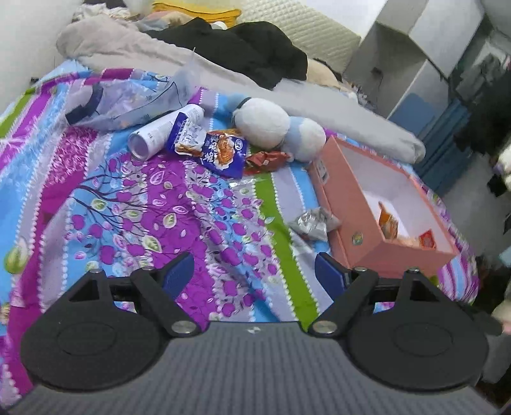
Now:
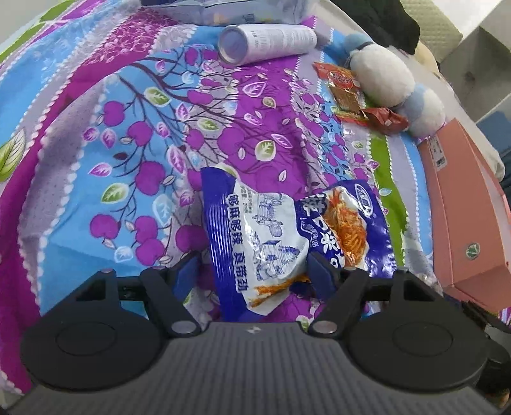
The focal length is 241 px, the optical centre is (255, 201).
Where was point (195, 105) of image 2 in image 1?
[122, 203]
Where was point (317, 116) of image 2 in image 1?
[207, 181]
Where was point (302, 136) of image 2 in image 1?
[192, 202]
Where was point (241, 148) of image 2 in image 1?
[155, 223]
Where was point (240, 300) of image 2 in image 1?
hidden
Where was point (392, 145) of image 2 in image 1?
[278, 179]
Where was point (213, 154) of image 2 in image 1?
[140, 231]
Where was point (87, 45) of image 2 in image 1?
[41, 166]
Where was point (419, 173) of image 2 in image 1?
[308, 192]
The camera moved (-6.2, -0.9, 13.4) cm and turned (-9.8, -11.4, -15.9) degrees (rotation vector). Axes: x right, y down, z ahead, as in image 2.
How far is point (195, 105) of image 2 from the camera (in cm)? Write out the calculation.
Match in image 1: (122, 203)
Lens distortion: too large to triangulate
Depth by eye: about 20.9 cm
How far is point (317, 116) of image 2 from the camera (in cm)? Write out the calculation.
Match in image 1: (207, 181)
Lens distortion: too large to triangulate
Depth by eye: about 30.2 cm
